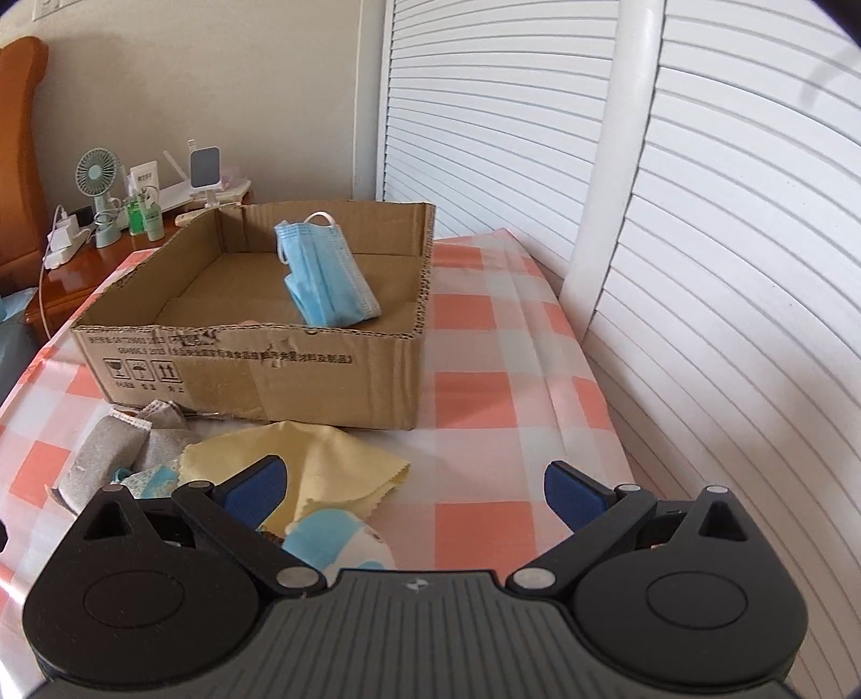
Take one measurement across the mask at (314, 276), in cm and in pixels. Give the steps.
Real size: about 5.7 cm
Opposite edges: (287, 290), (353, 257)
Size in the image = sqrt((353 - 287)^2 + (290 - 257)^2) = 74 px
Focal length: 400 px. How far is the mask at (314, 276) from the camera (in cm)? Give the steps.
Distance from the camera = focal length * real size / size in the image = 400 * 5.7 / 74 = 30.8 cm
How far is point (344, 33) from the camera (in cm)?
72.5
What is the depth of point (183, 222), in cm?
63.0
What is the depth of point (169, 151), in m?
0.738
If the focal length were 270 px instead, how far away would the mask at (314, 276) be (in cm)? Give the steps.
Distance from the camera = focal length * real size / size in the image = 270 * 5.7 / 74 = 20.8 cm
